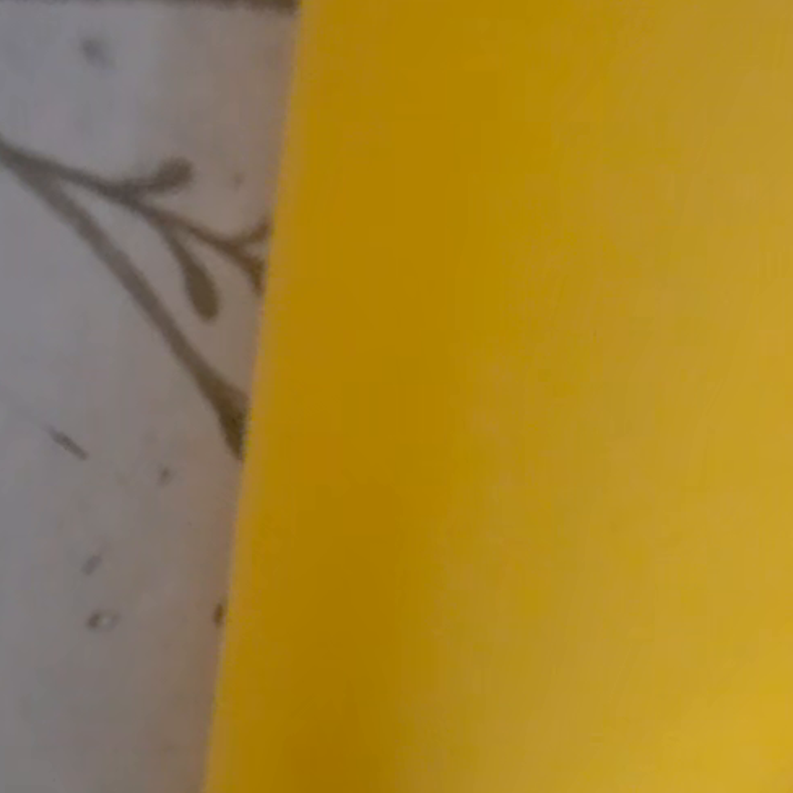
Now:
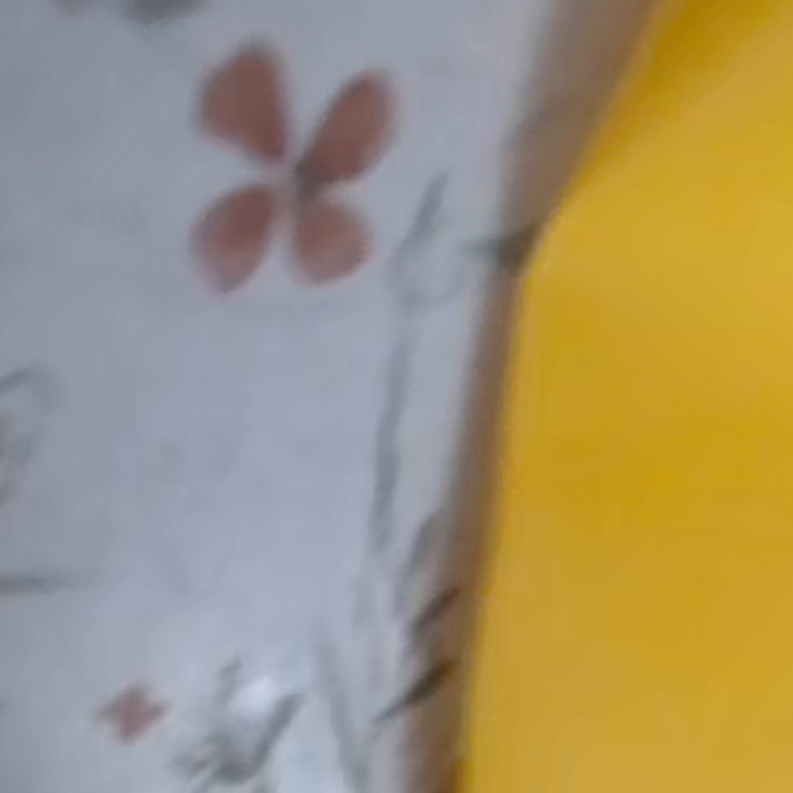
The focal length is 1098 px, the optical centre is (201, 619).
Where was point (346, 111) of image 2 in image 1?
out of view
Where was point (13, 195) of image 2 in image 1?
out of view
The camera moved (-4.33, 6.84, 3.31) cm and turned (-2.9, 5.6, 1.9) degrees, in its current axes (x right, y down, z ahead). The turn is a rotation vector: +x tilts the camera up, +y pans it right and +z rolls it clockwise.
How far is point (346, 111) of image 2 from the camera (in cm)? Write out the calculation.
In image 1: out of view, so can't triangulate
Estimated depth ≈ 5.9 cm
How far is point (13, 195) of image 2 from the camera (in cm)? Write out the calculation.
In image 1: out of view, so can't triangulate
Estimated depth ≈ 5.5 cm
